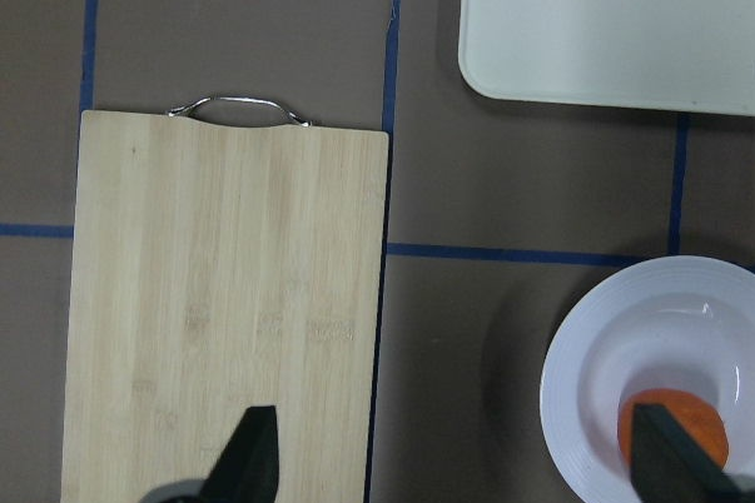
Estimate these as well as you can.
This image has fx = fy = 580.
required lateral move for the orange - right
the white round plate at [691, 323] left/right of gripper - right
forward end effector travel left to the white round plate - 31.0 cm
forward reach from the jaw tips to the orange - 25.2 cm
